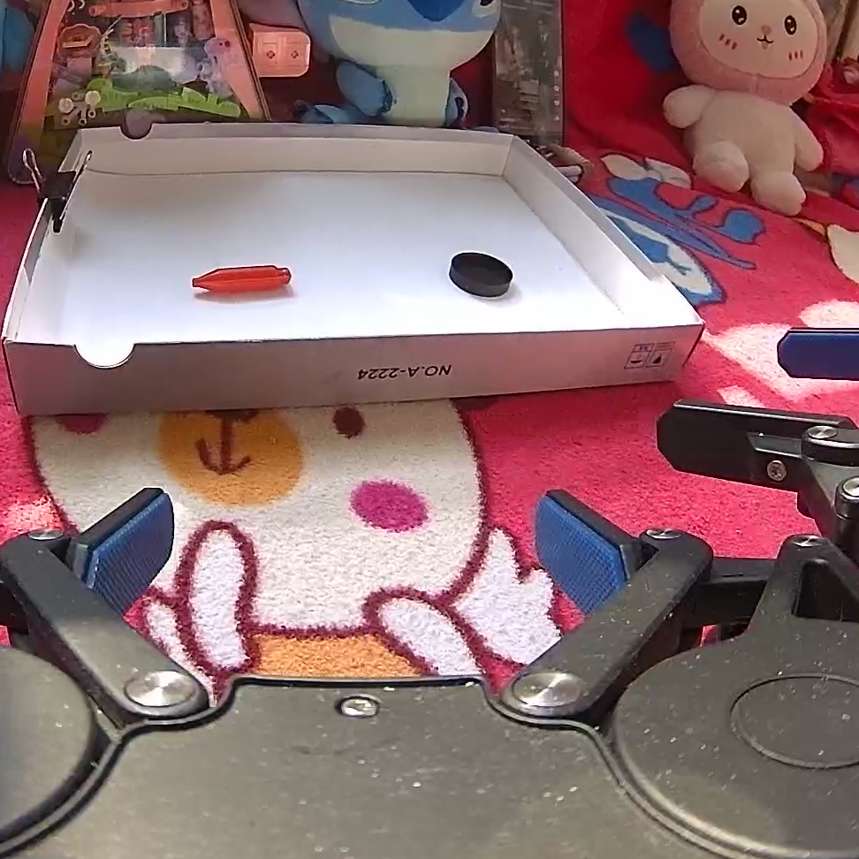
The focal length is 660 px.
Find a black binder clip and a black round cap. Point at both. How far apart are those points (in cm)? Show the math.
Black binder clip: at (58, 191), depth ~ 30.0 cm
Black round cap: at (479, 272), depth ~ 34.2 cm
Offset in the image plane ~ 21.6 cm
Depth offset = 34.2 - 30.0 = 4.2 cm
Distance = sqrt(offset in the image plane**2 + depth offset**2) = sqrt(21.6**2 + 4.2**2) = 22.0 cm
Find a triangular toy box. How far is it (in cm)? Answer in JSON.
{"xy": [147, 2], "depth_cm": 36.1}
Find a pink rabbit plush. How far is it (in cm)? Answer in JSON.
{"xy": [752, 55], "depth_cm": 49.4}
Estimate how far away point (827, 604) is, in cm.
7.3
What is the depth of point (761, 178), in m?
0.530
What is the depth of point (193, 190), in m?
0.387
